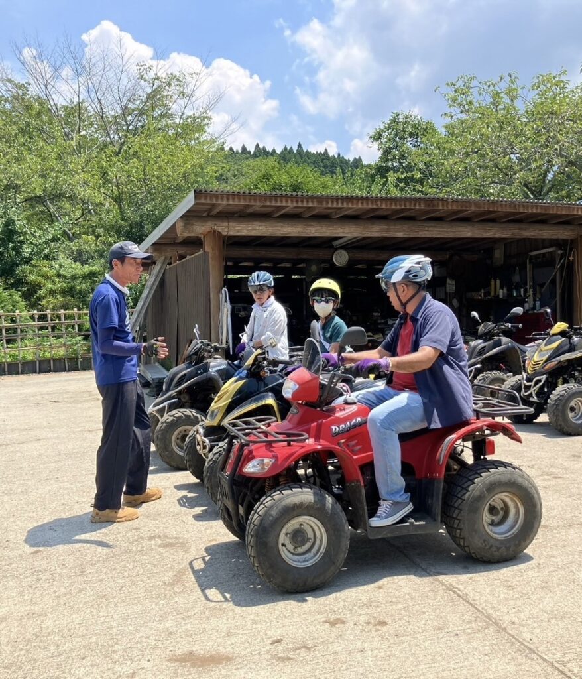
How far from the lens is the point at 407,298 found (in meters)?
3.77

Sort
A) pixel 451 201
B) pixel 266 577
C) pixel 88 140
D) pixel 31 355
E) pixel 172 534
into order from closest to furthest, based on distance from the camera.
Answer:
pixel 266 577 → pixel 172 534 → pixel 451 201 → pixel 31 355 → pixel 88 140

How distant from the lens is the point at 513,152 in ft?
72.5

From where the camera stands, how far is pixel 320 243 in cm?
1355

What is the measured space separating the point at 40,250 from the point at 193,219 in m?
15.2

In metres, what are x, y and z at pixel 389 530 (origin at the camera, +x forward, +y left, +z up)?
(3.60, -0.54, -1.05)

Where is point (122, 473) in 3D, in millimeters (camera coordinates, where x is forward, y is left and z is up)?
(4801, 1236, -984)

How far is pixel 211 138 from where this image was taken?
33.2 metres

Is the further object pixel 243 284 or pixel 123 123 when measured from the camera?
pixel 123 123

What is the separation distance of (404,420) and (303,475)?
904mm

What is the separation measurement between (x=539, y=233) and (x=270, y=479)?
9205 mm

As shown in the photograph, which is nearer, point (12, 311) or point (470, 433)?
point (470, 433)

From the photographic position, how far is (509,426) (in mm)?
3908

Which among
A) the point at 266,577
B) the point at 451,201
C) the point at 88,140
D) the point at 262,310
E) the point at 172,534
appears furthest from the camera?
the point at 88,140

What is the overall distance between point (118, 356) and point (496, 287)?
11.3 m

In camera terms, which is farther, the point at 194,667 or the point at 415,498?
the point at 415,498

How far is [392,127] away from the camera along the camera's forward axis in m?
32.6

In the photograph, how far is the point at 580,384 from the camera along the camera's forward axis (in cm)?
748

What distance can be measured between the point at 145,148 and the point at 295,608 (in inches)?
993

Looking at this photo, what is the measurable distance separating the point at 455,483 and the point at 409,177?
92.0 ft

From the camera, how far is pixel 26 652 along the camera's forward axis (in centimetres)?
297

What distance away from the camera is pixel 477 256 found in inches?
578

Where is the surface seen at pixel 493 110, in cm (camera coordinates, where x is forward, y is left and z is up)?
(2391, -739, 836)
